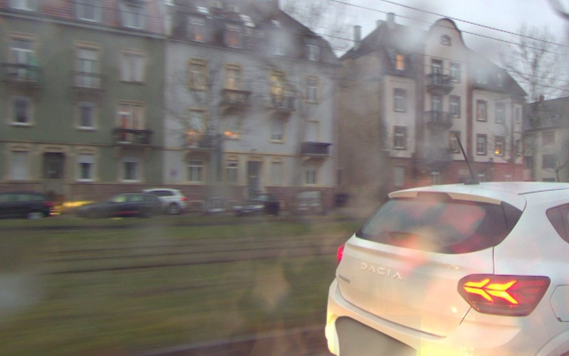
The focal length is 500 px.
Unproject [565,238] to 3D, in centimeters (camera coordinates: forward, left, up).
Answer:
(282, -165, -34)

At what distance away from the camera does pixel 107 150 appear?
3554 centimetres

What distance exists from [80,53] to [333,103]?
19930 mm

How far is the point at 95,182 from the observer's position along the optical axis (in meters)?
35.1

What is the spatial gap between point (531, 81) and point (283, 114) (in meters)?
21.2

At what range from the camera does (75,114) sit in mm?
34730

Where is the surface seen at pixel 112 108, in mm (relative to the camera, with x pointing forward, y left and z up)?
(35730, 11780, 4620)

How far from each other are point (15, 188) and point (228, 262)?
29.9 m

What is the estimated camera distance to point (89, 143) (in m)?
35.1

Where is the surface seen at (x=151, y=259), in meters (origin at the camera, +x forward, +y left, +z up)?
(8.86, 2.28, -1.35)

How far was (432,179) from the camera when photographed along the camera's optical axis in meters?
48.2

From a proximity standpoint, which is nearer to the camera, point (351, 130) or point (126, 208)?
point (126, 208)

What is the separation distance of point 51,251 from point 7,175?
2619cm

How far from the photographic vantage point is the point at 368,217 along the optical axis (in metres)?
2.68

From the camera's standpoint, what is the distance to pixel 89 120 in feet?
117

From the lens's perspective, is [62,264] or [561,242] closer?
[561,242]

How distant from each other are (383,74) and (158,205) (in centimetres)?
2613

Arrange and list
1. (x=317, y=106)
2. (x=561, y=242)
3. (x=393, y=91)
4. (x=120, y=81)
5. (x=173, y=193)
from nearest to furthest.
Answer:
(x=561, y=242), (x=173, y=193), (x=120, y=81), (x=317, y=106), (x=393, y=91)

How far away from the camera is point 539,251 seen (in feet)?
8.11

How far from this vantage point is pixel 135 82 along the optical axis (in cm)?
3637

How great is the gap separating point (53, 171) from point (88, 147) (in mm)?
3019

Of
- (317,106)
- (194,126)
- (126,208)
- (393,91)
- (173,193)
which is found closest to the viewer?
(126,208)

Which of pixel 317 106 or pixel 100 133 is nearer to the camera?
pixel 100 133
